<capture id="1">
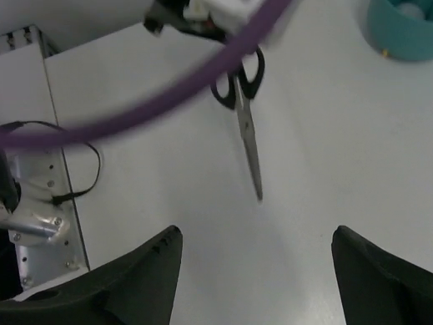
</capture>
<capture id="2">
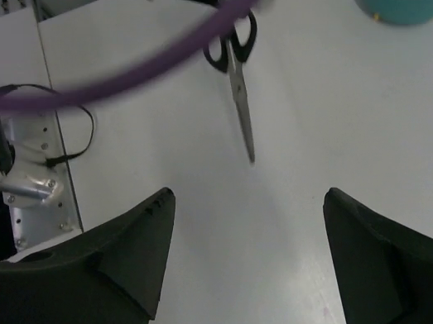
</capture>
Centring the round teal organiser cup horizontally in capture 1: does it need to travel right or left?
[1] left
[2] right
[1]
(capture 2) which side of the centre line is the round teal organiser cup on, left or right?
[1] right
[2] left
[1]
